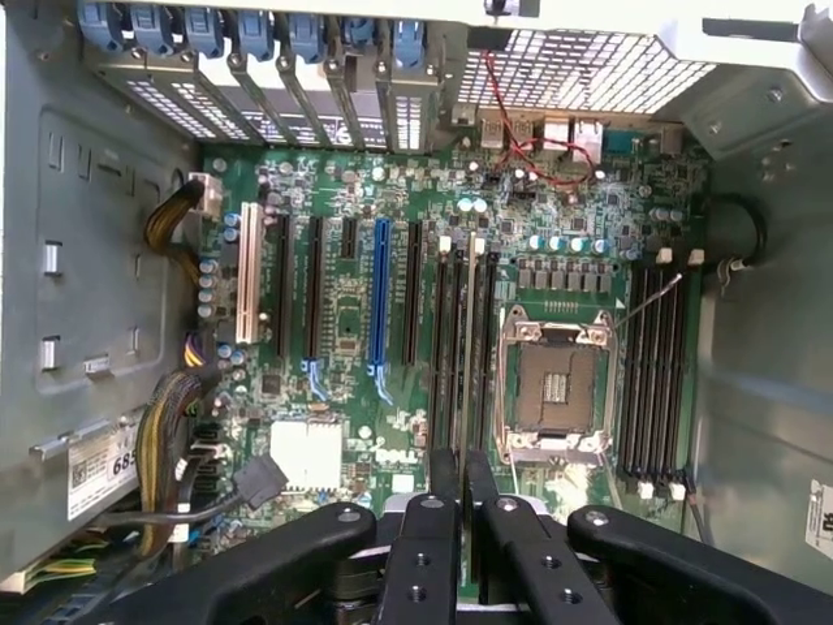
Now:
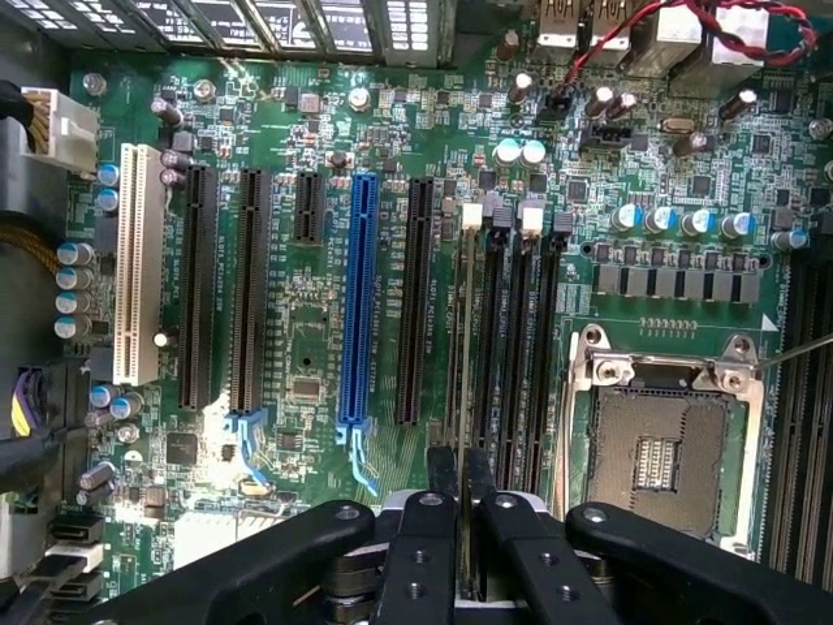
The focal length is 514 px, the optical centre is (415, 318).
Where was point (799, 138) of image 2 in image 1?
[634, 196]
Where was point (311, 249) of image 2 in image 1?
[350, 262]
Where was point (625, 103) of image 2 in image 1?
[531, 178]
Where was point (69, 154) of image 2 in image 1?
[210, 208]
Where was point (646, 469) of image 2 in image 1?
[550, 391]
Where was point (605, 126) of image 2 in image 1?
[521, 190]
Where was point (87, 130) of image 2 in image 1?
[219, 194]
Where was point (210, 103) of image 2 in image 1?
[289, 176]
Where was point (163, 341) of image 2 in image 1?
[264, 317]
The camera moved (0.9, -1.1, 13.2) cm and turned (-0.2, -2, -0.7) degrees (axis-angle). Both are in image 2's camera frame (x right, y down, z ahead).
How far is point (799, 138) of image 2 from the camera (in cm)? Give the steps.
Same point in image 1: (634, 196)
Lens distortion: small
With the camera's turn undone = (634, 196) rotated by (0.2, 2, 0.7) degrees = (657, 195)
Disparity in x = 657 - 799 = -142 px
Pixels from centre = 657 - 415 = 242 px
Depth = (focal length · move right - pixels from centre · move ahead) / disparity = (514 · 0.9 - 242 · 13.2) / (-142) = (462.6 - 3194.4) / (-142) = -2731.8 / (-142) = 19.2 cm
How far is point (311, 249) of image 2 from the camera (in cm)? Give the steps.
Same point in image 1: (350, 262)
Lens distortion: small
With the camera's turn undone = (350, 262) rotated by (0.2, 2, 0.7) degrees = (369, 260)
Disparity in x = 369 - 311 = 58 px
Pixels from centre = 369 - 415 = -46 px
Depth = (focal length · move right - pixels from centre · move ahead) / disparity = (514 · 0.9 - (-46) · 13.2) / 58 = (462.6 - (-607.2)) / 58 = 1069.8 / 58 = 18.4 cm
